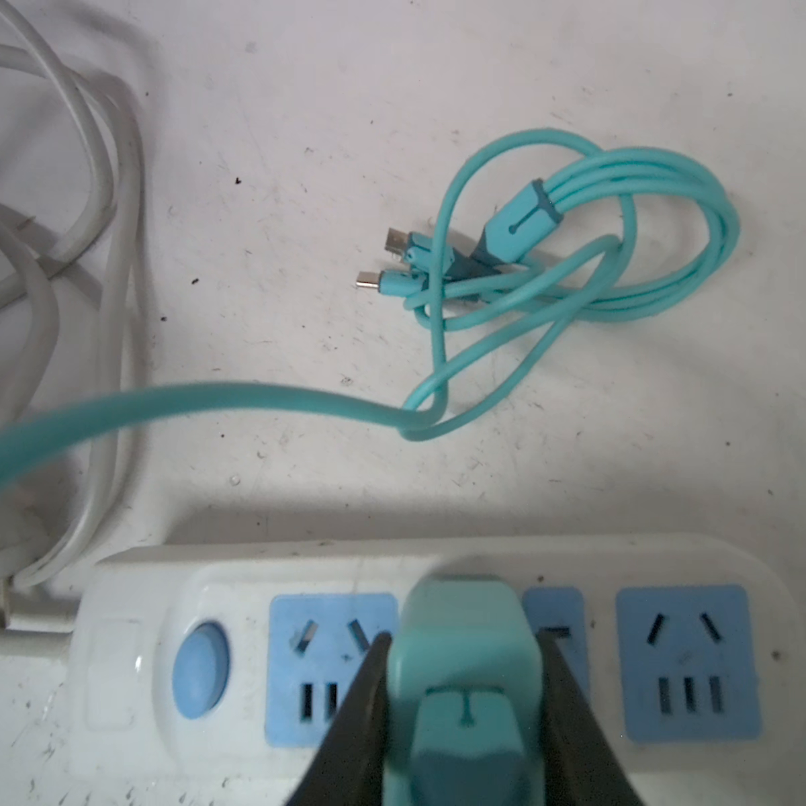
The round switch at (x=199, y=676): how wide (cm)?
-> 1.5 cm.
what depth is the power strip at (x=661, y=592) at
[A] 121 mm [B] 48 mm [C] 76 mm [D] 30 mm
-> A
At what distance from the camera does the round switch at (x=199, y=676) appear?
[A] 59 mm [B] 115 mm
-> B
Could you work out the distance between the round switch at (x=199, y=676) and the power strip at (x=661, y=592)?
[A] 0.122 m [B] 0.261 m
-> A
